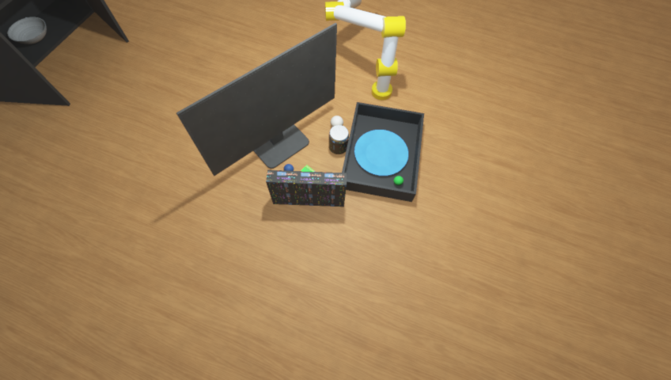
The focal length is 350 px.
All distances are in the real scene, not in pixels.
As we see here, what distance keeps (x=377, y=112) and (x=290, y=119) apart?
0.398 m

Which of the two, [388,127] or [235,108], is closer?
[235,108]

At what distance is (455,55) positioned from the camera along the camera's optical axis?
1.804 metres

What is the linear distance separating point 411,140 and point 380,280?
637mm

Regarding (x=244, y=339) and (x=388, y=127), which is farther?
(x=388, y=127)

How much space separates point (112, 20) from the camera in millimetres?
1667

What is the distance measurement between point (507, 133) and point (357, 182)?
29.92 inches

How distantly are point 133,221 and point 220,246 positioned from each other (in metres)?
0.363

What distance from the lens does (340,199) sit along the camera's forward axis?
1.348 meters

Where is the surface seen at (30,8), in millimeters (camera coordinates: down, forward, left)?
(-926, 1797, 1555)

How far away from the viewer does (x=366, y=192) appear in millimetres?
1435

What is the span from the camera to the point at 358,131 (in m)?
1.575

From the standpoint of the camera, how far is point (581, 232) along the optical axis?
1.392 metres

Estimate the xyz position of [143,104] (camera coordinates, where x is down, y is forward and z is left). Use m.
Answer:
(-0.394, 1.619, 0.881)

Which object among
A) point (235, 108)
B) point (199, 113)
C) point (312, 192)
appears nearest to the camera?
point (199, 113)

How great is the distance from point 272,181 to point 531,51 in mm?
1535

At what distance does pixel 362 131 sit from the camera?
5.170 feet

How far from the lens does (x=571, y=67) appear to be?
70.25 inches

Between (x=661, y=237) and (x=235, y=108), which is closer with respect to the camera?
(x=235, y=108)

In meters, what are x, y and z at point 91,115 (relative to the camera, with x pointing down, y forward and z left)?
(-0.332, 1.582, 1.096)

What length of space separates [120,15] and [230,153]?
1.206 metres

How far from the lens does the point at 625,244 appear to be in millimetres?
1374

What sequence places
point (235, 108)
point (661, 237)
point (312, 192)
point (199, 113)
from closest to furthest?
1. point (199, 113)
2. point (235, 108)
3. point (312, 192)
4. point (661, 237)
